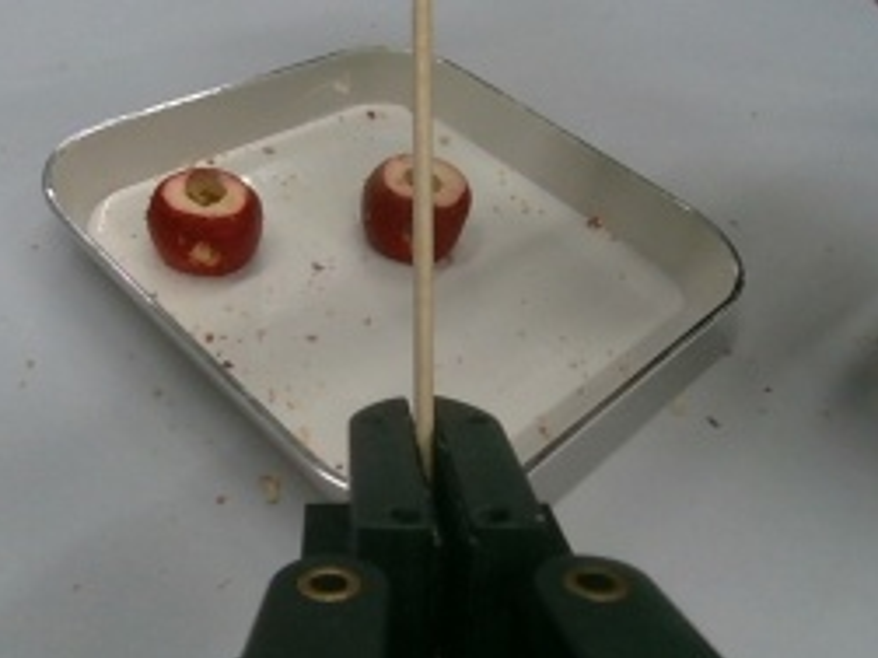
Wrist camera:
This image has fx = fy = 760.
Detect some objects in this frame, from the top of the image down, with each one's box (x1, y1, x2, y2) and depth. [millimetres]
1. silver metal tray: [45, 49, 742, 500], 214 mm
2. red apple: [360, 154, 472, 262], 202 mm
3. red apple: [147, 168, 262, 276], 186 mm

